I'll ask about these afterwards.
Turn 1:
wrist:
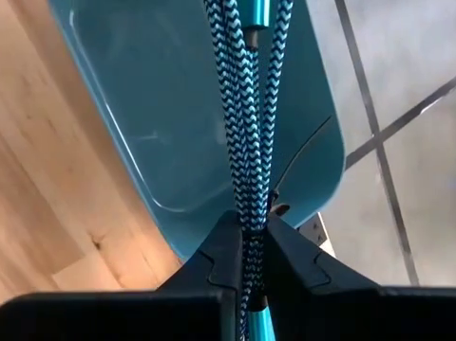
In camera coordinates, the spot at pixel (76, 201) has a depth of 29 centimeters.
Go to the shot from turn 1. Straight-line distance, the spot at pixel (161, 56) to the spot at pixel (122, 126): 8 centimeters.
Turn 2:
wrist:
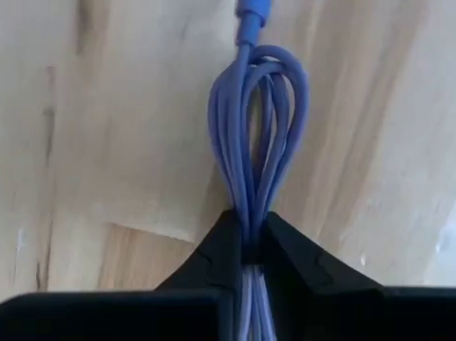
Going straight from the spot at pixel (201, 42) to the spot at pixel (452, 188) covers 10 centimeters.
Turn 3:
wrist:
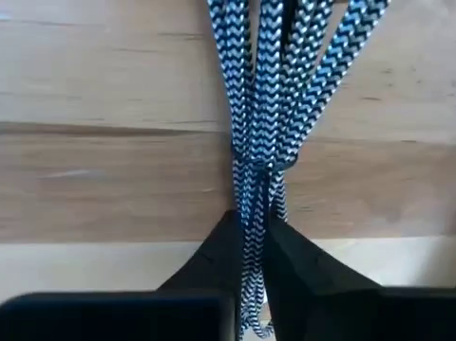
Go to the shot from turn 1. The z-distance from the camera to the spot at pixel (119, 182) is 31 centimeters.
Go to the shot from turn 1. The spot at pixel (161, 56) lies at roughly 32 centimeters from the camera.
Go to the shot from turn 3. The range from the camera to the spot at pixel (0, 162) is 8 centimeters.
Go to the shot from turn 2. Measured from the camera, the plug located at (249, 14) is 9 centimeters away.
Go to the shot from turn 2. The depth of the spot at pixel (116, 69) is 10 centimeters.
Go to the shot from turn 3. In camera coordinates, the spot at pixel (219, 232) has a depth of 9 centimeters.
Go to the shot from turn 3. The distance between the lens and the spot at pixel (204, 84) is 8 centimeters.
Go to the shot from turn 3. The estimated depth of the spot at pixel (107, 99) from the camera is 8 centimeters.
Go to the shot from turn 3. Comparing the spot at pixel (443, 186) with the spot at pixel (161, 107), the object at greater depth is the spot at pixel (443, 186).
